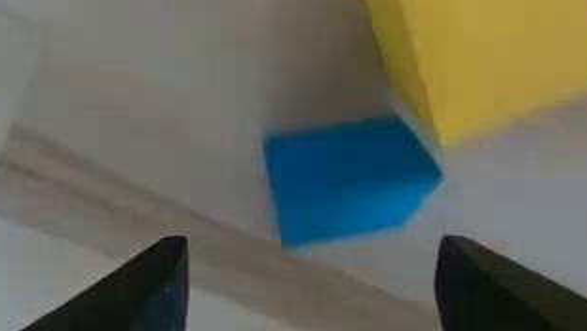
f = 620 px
(1) The blue block is how far from the camera in cm?
Solution: The blue block sits about 13.1 centimetres away.
(2) how wide would u say the blue block is
Answer in cm.
Solution: It's about 2.5 centimetres across.
(3) The blue block — how long is it in cm?
Solution: My estimate is 3.6 centimetres.
